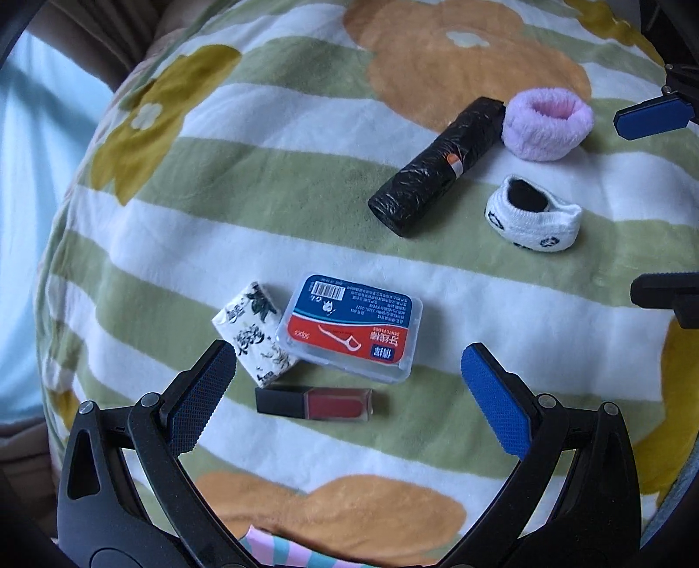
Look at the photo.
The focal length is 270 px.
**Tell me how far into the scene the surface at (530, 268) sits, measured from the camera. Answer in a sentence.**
Looking through the camera, the surface at (530, 268) is about 15.0 centimeters away.

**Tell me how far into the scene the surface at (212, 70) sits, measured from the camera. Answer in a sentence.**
Looking through the camera, the surface at (212, 70) is about 20.7 centimeters away.

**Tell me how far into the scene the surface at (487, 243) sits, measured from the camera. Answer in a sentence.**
Looking through the camera, the surface at (487, 243) is about 16.0 centimeters away.

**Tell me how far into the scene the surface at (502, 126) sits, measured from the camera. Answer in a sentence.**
Looking through the camera, the surface at (502, 126) is about 16.4 centimeters away.

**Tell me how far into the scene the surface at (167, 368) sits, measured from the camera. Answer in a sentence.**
Looking through the camera, the surface at (167, 368) is about 17.2 centimeters away.

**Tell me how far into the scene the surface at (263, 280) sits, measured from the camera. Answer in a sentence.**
Looking through the camera, the surface at (263, 280) is about 17.6 centimeters away.

